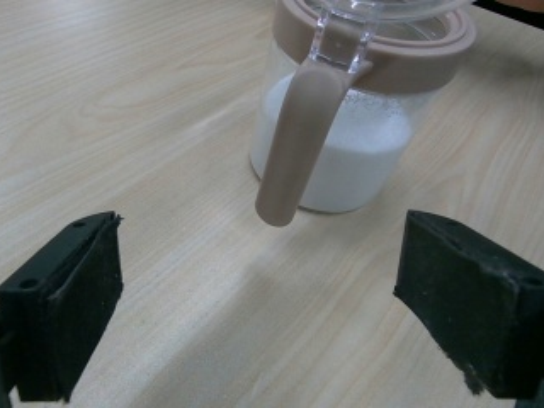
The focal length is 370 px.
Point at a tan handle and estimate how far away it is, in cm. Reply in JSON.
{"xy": [322, 82], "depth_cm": 11.7}
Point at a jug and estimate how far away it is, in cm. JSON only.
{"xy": [364, 55], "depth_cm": 12.4}
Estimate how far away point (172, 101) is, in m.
0.246
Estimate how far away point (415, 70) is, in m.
0.129
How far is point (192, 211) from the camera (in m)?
0.189
